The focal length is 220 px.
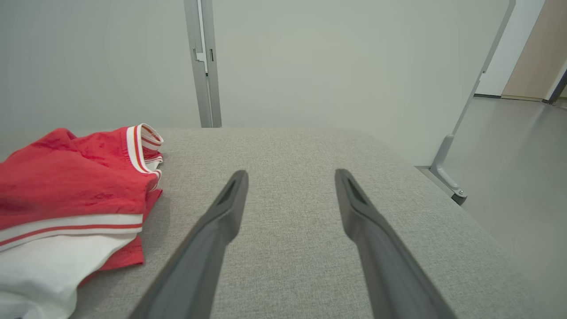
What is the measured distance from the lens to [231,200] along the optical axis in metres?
0.089

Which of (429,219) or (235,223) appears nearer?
(235,223)

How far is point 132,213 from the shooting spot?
20.6cm

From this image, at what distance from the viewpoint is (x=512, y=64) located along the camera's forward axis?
2.840 meters

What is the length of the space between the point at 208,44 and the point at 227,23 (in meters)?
0.079

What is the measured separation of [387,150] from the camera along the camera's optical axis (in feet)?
1.478

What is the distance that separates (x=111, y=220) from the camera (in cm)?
19.8

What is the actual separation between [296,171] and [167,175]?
0.638ft

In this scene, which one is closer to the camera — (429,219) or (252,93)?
(429,219)

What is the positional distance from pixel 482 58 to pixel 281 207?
976 millimetres

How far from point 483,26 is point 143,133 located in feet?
3.428

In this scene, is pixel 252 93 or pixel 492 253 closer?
pixel 492 253

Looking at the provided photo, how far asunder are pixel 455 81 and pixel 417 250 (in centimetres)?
83.8

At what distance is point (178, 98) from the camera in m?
0.688

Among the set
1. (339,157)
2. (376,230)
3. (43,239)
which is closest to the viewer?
(376,230)

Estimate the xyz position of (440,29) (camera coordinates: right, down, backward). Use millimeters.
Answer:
(514, -421, -686)

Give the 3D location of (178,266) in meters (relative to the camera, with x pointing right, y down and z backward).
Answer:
(-0.030, 0.032, -0.063)

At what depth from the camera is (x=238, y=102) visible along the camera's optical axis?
0.720 m

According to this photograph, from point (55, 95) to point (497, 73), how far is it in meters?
4.443

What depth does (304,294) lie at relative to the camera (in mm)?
198

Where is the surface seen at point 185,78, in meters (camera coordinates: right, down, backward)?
(-0.295, -0.243, -0.662)

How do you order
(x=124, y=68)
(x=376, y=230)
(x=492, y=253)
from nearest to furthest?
(x=376, y=230)
(x=492, y=253)
(x=124, y=68)

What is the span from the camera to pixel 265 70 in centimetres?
67.7
